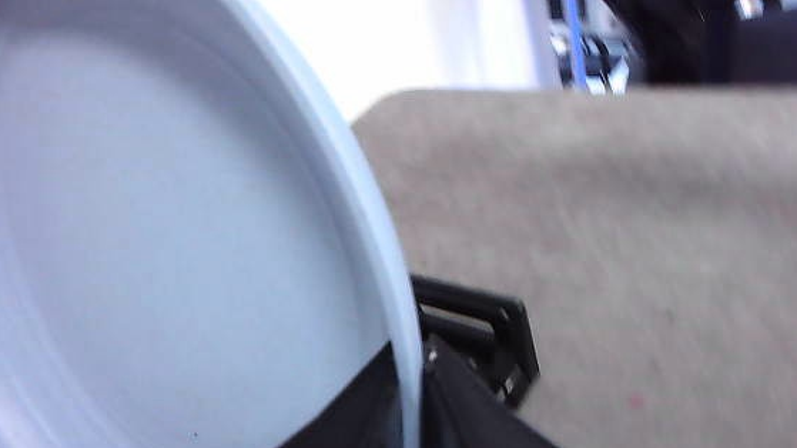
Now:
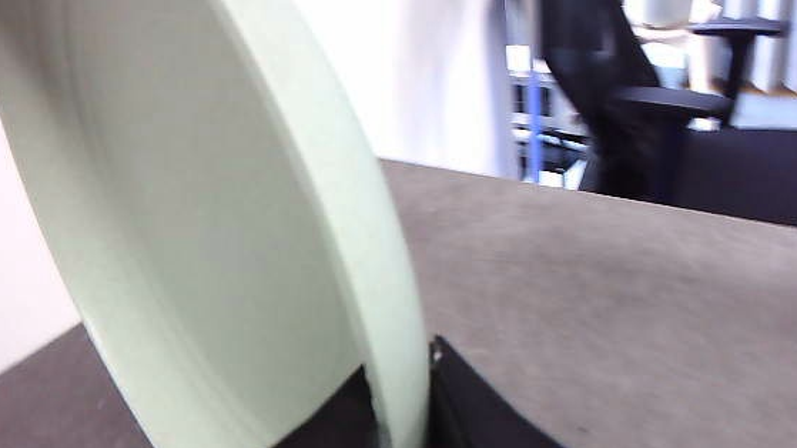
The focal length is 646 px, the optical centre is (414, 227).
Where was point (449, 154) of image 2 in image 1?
[490, 74]
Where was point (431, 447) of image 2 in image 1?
on the gripper
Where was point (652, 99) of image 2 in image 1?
out of view
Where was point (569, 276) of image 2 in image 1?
[635, 175]
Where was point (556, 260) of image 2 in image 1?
[620, 161]
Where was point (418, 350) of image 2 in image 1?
on the gripper
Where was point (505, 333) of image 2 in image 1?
[579, 237]
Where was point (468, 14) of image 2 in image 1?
out of view
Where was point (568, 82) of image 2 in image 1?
out of view
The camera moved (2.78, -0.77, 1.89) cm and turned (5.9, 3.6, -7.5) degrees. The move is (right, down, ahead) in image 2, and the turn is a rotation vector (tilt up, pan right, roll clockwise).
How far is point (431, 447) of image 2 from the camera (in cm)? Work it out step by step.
Match in image 1: it moves with the camera, so can't triangulate
Depth by eye ~ 10.9 cm
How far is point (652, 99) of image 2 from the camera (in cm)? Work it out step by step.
Match in image 1: out of view, so can't triangulate
Depth by eye ~ 126.1 cm
